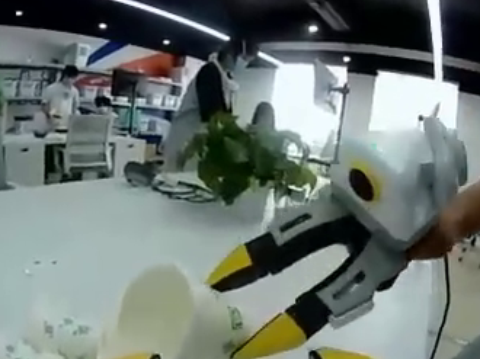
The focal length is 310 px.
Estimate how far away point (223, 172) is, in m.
0.852
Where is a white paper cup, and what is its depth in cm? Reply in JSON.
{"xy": [56, 333], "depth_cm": 26.1}
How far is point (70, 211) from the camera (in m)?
0.771
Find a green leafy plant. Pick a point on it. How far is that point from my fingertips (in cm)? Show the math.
Where the fingertips would meet: pixel (226, 328), depth ≈ 12.4 cm
Green leafy plant: pixel (240, 160), depth ≈ 78.7 cm
Ahead = object depth − fingertip depth = 78.7 − 12.4 = 66.3 cm
Right of the fingertips ≈ 2.4 cm
Down from the fingertips ≈ -17.7 cm
Total distance = √(ahead² + right² + down²) = √(66.3² + 2.4² + (-17.7)²) = 68.7 cm
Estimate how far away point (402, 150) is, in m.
0.159
